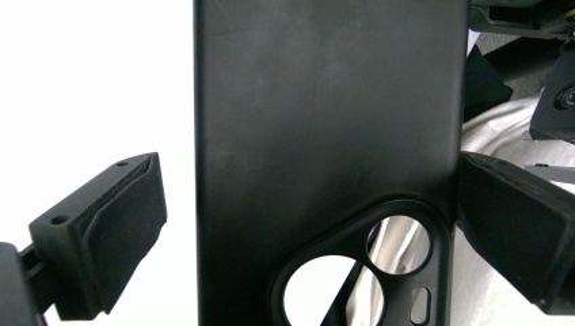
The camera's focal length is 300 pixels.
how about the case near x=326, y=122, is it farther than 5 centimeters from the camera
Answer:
Yes.
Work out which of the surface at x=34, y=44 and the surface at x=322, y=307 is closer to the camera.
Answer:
surface at x=34, y=44
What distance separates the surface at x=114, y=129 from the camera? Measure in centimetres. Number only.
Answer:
15.5
